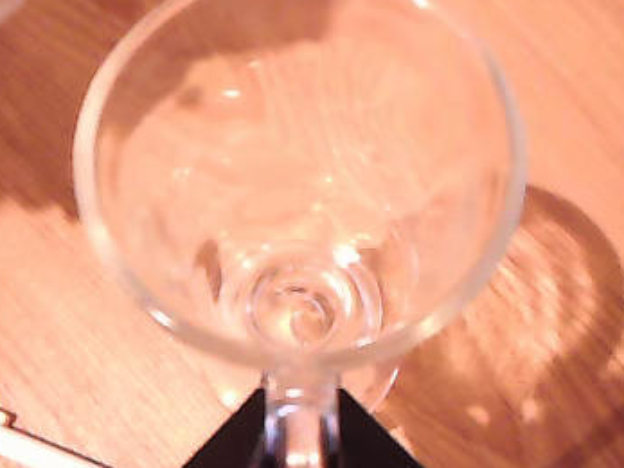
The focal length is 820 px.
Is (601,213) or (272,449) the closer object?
(272,449)

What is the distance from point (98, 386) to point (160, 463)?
0.03 m

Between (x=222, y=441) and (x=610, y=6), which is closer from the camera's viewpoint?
(x=222, y=441)

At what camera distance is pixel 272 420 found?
0.379 feet

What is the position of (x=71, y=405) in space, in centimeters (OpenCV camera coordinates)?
(-7.4, 5.3, 25.1)

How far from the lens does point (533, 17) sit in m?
0.28

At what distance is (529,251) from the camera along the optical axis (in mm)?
256

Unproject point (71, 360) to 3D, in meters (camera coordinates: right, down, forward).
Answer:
(-0.076, 0.040, 0.255)

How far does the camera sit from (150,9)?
28.8 centimetres

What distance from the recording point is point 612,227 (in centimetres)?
25.7

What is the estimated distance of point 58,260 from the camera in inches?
10.39

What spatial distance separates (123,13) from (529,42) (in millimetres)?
140

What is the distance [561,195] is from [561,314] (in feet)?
0.12

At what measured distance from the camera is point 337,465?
11.0 centimetres

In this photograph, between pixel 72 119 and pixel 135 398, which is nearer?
pixel 135 398

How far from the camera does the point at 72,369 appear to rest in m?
0.25

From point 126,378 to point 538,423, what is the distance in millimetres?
124
